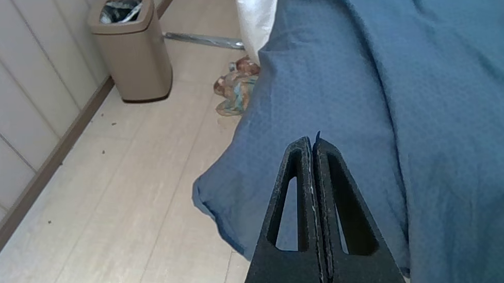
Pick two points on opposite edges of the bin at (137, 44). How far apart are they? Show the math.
Physical span ≈ 20.2 cm
Endpoints: (102, 56), (163, 36)
Span in pixels = √((163 - 102)² + (56 - 36)²) = 64 px
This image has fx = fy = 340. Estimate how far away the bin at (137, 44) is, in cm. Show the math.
Distance = focal length × physical span / span in pixels = 340 × 20.2 / 64 = 107.3 cm
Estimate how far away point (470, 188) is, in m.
0.312
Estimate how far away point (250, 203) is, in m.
0.392
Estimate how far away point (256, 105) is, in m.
0.355
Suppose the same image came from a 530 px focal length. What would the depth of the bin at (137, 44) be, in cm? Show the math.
Distance = focal length × physical span / span in pixels = 530 × 20.2 / 64 = 167.3 cm
